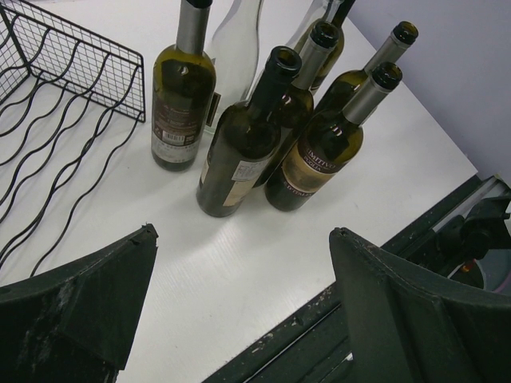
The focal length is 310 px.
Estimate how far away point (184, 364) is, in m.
0.403
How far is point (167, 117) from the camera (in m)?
0.394
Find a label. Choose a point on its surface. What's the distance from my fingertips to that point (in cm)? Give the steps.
Where the fingertips would meet: at (244, 234), depth ≈ 14.9 cm
Label: at (176, 127), depth ≈ 40.5 cm
Forward = object depth − fingertip depth = 40.5 − 14.9 = 25.6 cm
Right of the fingertips ≈ -9.8 cm
Down from the fingertips ≈ -10.7 cm
Distance = √(forward² + right² + down²) = √(25.6² + (-9.8)² + (-10.7)²) = 29.4 cm
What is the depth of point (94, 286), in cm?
9.6
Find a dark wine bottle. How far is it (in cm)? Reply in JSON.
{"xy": [291, 115], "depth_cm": 38.6}
